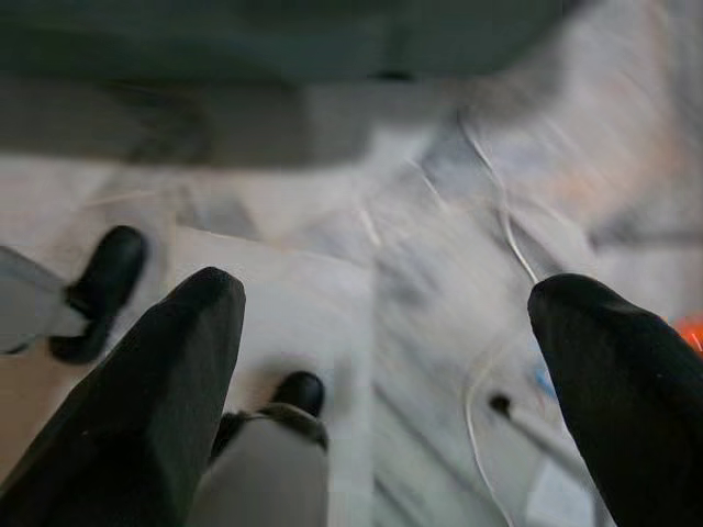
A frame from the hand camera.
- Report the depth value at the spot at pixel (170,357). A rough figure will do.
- Approximately 0.06 meters.
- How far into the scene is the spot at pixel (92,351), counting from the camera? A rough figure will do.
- Approximately 0.60 meters.
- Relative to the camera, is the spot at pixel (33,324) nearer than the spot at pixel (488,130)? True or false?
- True.
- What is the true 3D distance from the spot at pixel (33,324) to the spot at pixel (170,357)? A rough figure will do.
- Approximately 0.47 meters.
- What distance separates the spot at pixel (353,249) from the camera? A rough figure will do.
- Approximately 0.67 meters.
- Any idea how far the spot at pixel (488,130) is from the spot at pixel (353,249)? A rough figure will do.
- Approximately 0.28 meters.
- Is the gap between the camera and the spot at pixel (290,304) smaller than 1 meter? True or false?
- True.
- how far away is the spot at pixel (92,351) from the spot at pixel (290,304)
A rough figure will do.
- Approximately 0.27 meters.
